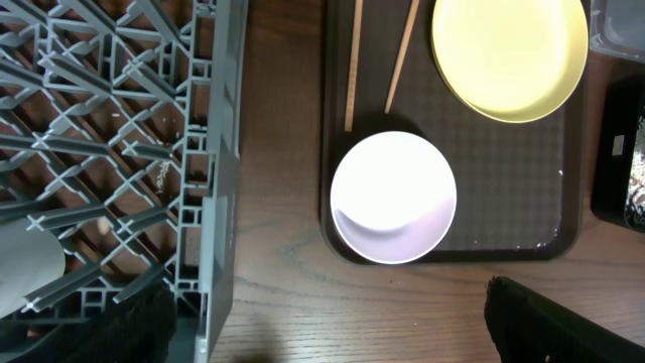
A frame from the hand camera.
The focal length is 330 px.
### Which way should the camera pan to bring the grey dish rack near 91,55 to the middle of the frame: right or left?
Left

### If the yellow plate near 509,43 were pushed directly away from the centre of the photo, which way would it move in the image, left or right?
Right

